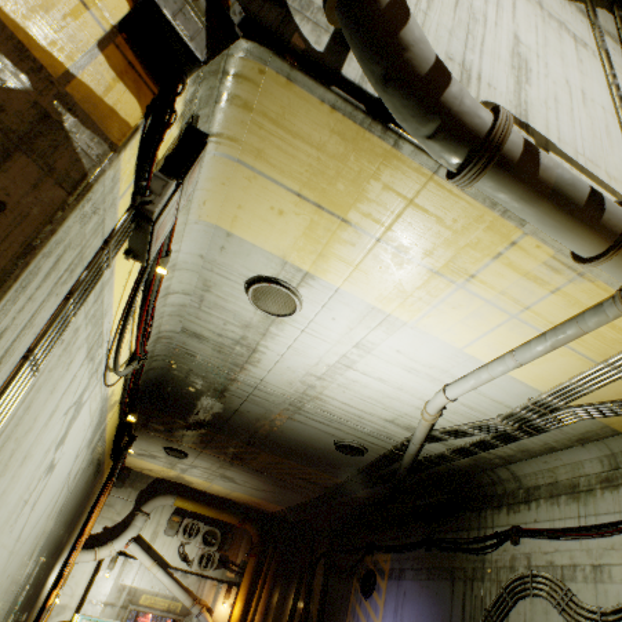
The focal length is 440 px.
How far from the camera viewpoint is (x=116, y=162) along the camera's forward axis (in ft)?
9.29

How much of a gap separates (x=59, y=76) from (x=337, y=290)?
397 centimetres

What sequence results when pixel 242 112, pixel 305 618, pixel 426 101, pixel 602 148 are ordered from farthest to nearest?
pixel 305 618 → pixel 602 148 → pixel 242 112 → pixel 426 101

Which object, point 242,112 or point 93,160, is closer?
point 93,160

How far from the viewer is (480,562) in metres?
8.94

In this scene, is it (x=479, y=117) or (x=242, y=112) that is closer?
(x=479, y=117)

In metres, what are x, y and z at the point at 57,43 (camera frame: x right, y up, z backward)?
(-1.32, 1.39, -2.63)

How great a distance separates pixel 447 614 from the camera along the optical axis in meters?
9.07

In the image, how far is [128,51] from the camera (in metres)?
3.02

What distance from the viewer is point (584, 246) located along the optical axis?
3.84 meters

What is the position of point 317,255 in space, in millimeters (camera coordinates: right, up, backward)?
(115, 652, -5653)

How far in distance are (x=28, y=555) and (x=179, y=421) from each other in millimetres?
6324

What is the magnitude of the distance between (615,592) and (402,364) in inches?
195

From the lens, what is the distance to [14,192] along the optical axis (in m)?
2.29

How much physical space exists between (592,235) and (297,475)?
11.6 m

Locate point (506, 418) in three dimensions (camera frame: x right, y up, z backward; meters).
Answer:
(3.43, -1.89, -7.27)

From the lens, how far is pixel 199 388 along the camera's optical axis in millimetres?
9826

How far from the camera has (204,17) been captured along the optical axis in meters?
3.11

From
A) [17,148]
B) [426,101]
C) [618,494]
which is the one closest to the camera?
[17,148]

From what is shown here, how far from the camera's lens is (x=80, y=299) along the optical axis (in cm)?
315

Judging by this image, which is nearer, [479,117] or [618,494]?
[479,117]

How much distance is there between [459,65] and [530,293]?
267 cm

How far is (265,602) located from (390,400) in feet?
43.9
